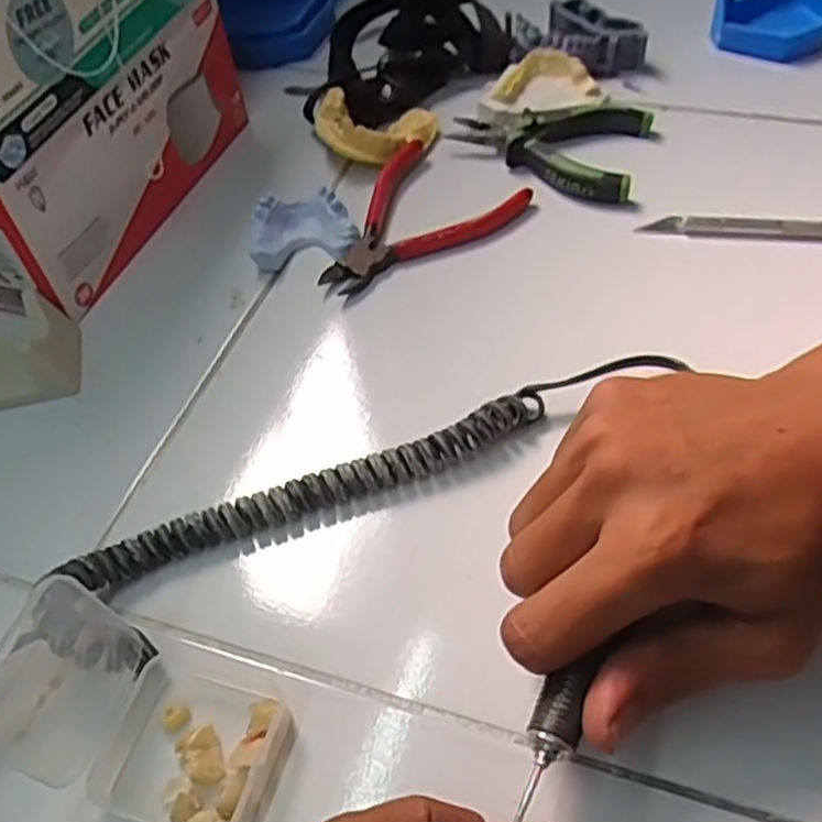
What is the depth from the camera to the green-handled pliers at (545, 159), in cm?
47.2
